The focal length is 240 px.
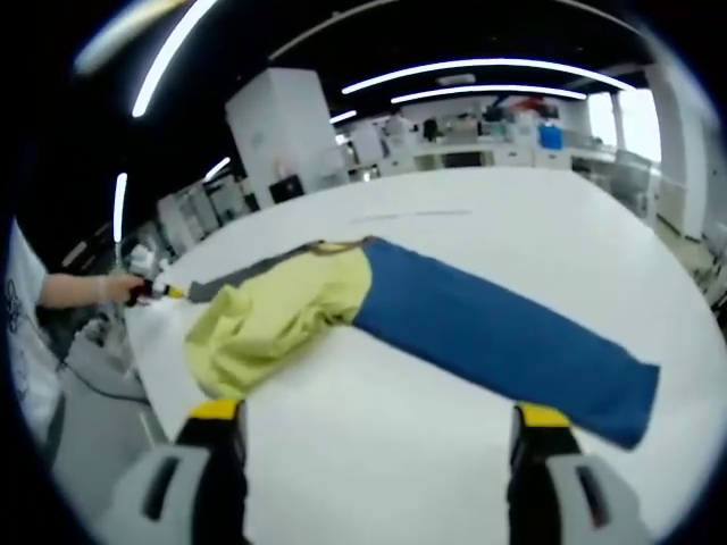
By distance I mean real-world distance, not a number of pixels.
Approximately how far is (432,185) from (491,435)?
0.746m

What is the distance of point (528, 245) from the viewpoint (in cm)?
29.1

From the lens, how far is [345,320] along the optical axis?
25.9 centimetres

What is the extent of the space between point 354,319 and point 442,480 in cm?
18.2

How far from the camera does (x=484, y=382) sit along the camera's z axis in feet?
0.522

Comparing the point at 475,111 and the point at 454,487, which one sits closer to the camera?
the point at 454,487

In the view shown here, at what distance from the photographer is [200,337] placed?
288 millimetres

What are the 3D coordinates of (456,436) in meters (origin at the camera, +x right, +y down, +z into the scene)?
(0.054, 0.096, 0.132)

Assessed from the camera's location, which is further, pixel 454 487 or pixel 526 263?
pixel 526 263

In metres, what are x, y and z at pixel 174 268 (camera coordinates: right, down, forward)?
(-1.167, -0.146, 1.025)

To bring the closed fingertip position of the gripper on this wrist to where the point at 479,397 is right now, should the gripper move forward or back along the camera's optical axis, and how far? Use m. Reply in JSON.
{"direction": "forward", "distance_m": 0.022}

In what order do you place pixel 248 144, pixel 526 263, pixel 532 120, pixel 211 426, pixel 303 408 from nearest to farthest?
pixel 211 426 → pixel 303 408 → pixel 526 263 → pixel 532 120 → pixel 248 144

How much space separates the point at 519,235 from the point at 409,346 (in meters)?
0.266

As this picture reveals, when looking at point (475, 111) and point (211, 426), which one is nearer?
point (211, 426)

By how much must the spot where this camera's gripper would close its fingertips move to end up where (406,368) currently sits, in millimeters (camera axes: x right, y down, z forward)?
(15, 8, 65)

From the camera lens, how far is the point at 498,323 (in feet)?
0.658

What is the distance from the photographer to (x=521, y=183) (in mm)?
563

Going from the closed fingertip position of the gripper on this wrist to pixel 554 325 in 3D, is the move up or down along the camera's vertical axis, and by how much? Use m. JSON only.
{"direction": "up", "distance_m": 0.026}

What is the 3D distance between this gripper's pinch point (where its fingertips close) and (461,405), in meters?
0.061

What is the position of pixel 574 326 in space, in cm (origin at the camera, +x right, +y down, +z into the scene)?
(18.6, 3.1, 16.3)

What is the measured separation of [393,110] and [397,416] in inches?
255.08

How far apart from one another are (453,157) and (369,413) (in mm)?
3363

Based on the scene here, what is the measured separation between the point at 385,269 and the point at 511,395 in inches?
9.05

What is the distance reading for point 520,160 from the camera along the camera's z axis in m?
1.630

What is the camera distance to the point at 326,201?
91.3 cm

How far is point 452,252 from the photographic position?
1.072 ft

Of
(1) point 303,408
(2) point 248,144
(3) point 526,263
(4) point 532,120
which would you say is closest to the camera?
(1) point 303,408
